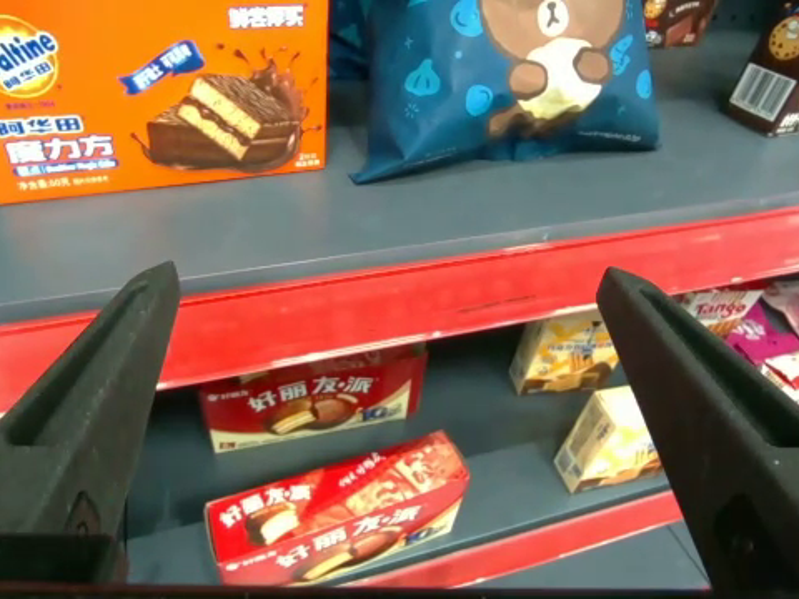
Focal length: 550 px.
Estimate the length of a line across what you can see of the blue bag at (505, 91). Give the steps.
Real size: about 16.1 cm
Edges: (372, 91), (651, 91)
Apparent size = 651 - 372 = 279 px
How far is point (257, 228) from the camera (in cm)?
27.3
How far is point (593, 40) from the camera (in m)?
0.289
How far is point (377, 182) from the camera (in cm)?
31.2
